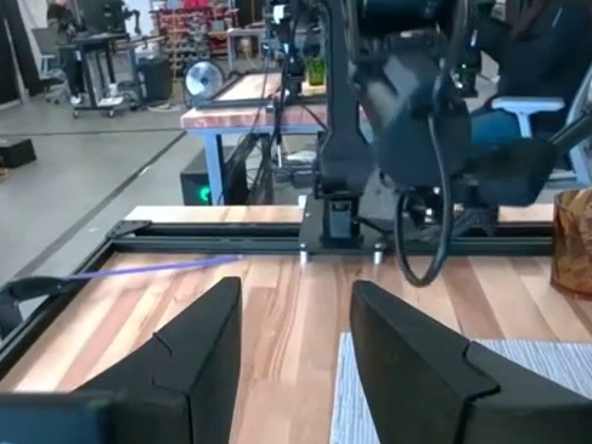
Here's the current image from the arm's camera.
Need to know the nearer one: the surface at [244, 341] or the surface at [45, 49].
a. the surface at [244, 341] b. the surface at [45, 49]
a
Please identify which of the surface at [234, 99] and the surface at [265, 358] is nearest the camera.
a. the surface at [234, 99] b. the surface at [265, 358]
b
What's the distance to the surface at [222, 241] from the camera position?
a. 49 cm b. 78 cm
b
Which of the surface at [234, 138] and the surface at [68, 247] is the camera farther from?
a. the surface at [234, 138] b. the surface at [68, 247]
b
